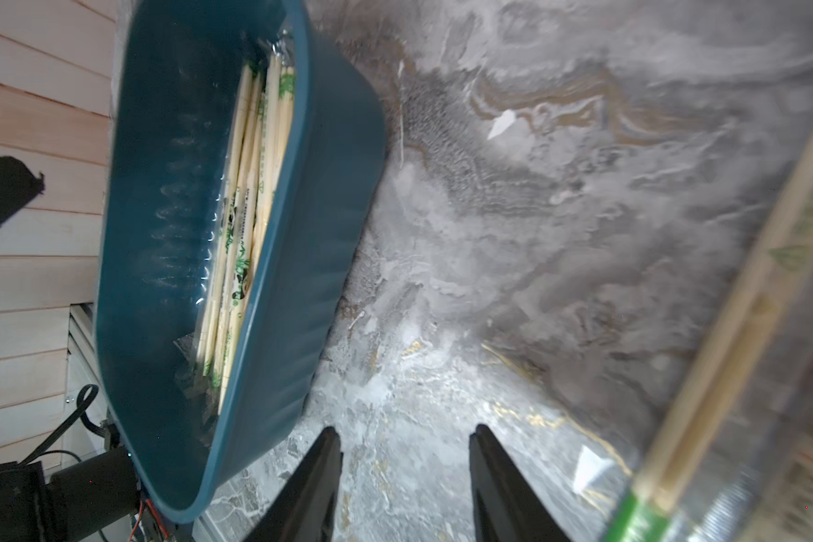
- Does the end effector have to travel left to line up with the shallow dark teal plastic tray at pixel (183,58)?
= yes
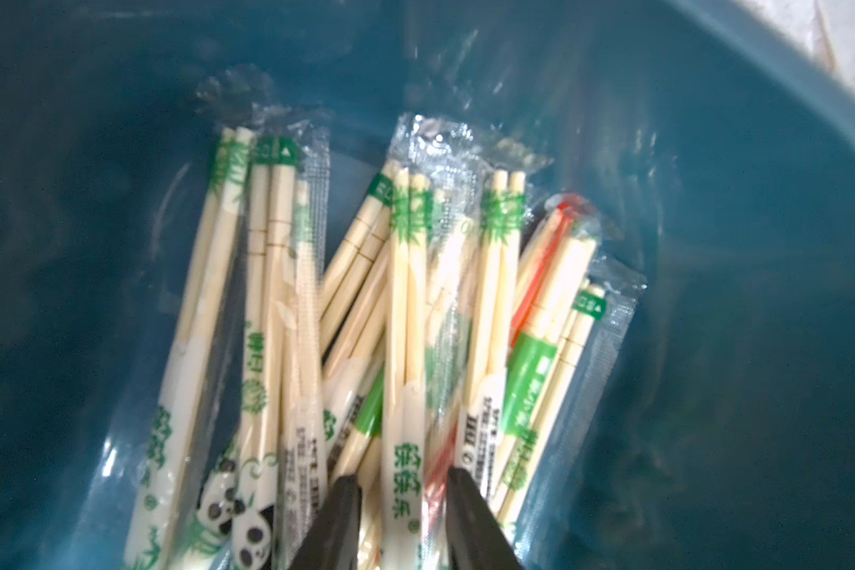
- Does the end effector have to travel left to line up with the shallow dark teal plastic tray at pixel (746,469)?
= no
